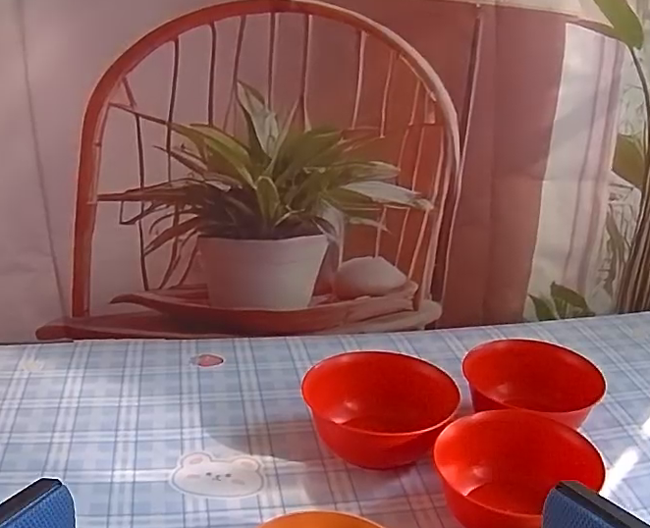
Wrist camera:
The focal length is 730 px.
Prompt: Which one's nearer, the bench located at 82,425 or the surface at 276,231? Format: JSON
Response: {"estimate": "bench located at 82,425"}

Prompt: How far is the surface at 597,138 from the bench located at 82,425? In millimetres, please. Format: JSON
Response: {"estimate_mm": 651}

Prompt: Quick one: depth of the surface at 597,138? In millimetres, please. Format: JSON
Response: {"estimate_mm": 832}

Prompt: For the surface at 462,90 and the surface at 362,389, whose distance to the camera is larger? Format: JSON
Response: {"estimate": "surface at 462,90"}

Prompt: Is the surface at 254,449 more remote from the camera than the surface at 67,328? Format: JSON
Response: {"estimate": false}

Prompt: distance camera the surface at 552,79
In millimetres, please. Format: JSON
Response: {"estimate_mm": 790}

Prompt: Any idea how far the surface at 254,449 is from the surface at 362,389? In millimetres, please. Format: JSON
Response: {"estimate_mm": 99}

